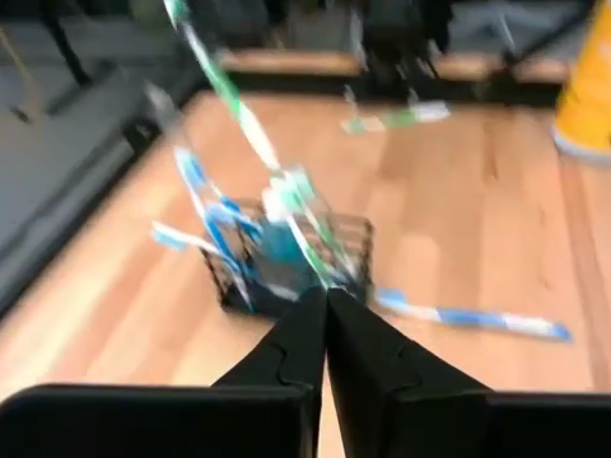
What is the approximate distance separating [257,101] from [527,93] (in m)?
0.46

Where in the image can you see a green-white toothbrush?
[225,87]

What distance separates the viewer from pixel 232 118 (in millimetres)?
750

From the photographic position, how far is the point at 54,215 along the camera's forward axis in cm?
194.3

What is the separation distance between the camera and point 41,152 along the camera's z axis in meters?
2.37

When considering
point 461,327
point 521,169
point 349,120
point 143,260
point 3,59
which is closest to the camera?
point 461,327

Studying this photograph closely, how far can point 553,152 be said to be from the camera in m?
0.60

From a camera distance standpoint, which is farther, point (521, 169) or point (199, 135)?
point (199, 135)

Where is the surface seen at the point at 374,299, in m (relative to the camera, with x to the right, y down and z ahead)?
(0.075, 0.077, 0.453)

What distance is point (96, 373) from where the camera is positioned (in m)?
0.42

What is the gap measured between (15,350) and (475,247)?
0.54 meters

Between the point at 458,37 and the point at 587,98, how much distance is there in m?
2.63

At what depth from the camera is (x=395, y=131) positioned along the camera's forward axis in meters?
0.67

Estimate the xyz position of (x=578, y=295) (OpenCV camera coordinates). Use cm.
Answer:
(28.3, 7.0, 44.0)

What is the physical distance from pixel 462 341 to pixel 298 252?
0.637 ft

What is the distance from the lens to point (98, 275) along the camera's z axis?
20.25 inches

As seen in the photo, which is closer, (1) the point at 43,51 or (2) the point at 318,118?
(2) the point at 318,118

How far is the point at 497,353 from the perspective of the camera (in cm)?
40.3

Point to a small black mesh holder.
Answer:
[287, 261]
